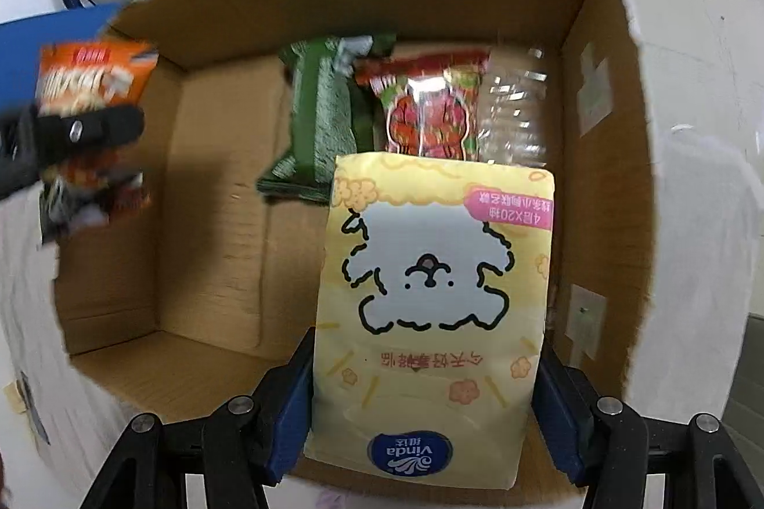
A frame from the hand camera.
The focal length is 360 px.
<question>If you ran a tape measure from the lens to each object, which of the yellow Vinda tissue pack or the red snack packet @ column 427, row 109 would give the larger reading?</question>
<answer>the red snack packet</answer>
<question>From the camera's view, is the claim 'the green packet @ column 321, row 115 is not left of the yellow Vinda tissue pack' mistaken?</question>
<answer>yes</answer>
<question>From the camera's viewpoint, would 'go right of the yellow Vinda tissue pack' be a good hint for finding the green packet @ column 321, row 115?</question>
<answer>no</answer>
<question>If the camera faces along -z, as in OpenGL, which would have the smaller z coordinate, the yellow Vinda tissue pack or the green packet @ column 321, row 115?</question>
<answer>the green packet</answer>
